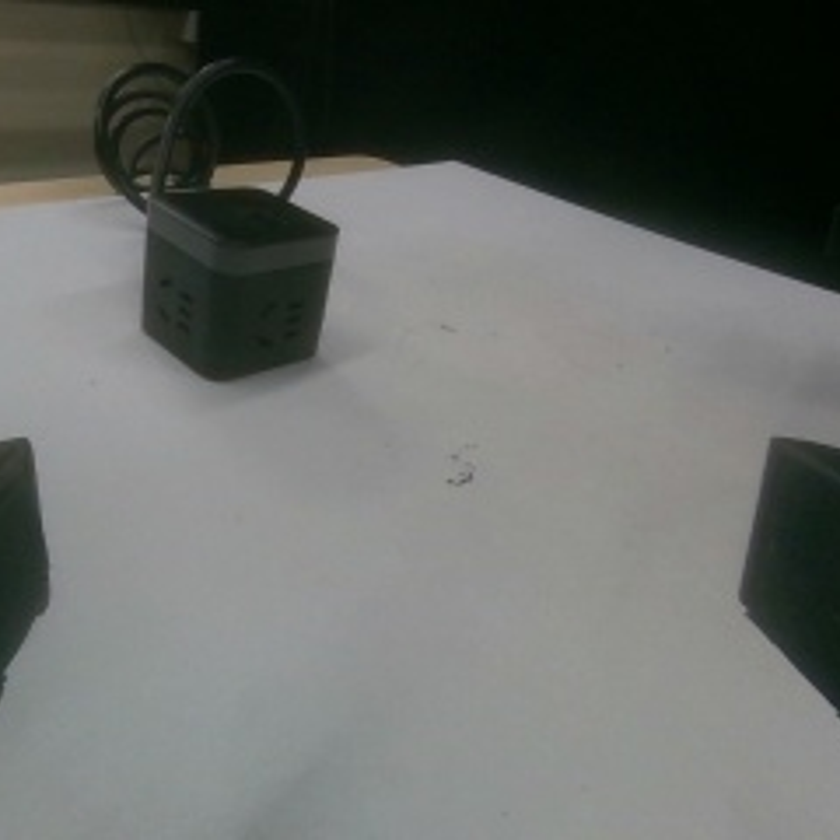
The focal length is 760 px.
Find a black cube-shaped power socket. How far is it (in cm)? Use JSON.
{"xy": [239, 250], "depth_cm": 27.1}
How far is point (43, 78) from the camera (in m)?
1.56
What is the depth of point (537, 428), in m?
0.31
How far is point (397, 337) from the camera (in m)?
0.36
